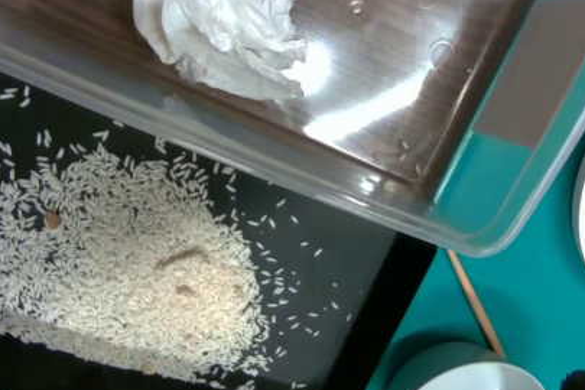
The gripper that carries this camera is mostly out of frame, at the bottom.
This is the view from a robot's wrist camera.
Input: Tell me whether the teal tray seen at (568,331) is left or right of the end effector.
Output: right
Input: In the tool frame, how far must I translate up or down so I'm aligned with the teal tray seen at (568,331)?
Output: Down 16.4 centimeters.
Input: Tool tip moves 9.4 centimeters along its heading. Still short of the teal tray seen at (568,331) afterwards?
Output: Yep.
